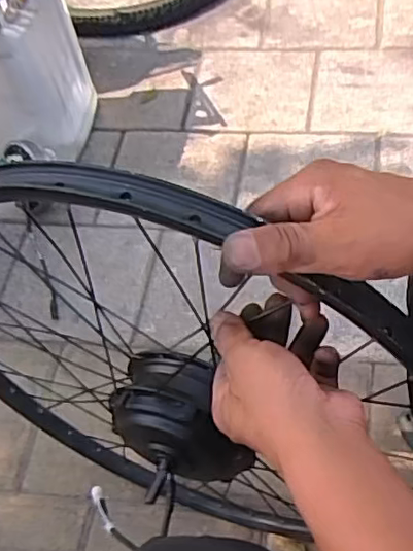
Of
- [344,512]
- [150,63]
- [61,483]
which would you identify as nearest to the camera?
[344,512]

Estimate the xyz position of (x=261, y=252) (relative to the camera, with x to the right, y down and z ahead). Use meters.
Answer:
(0.031, -0.011, 0.354)

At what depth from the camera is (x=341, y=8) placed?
1.46m

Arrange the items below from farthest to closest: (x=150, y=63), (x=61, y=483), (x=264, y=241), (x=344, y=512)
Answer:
(x=150, y=63), (x=61, y=483), (x=264, y=241), (x=344, y=512)

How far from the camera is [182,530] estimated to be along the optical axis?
800mm

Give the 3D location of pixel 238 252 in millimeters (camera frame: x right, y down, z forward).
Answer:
(19, -11, 357)

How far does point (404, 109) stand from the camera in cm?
124.8

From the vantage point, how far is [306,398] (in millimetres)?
365

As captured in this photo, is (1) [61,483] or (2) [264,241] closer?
(2) [264,241]

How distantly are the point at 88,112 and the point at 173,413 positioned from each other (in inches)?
34.16

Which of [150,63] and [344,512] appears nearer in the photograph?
[344,512]

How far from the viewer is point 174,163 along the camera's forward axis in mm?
1225

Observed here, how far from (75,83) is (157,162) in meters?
0.19

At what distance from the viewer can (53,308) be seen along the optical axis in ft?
3.50

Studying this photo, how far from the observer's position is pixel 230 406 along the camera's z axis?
393 millimetres

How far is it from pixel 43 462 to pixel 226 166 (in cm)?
62.4

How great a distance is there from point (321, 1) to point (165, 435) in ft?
4.01

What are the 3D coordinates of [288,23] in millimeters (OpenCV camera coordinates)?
(186, -525, 1448)

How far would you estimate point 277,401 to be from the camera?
362 mm

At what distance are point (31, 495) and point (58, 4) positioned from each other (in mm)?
796

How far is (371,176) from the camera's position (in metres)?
0.38

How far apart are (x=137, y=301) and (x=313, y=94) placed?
0.57m
